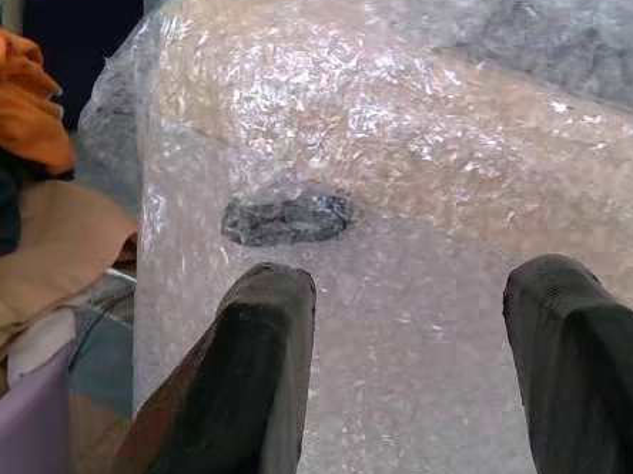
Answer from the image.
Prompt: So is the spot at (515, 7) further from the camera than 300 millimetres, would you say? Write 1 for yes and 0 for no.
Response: 0

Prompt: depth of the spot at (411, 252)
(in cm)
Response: Close to 20.1 centimetres.

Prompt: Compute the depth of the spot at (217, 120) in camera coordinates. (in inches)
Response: Looks like 8.9 inches.

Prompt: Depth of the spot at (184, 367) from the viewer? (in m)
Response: Somewhere near 0.070 metres.

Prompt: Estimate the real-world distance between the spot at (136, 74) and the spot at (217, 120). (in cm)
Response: Close to 5.5 centimetres.

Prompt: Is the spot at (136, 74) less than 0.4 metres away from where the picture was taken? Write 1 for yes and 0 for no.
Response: 1

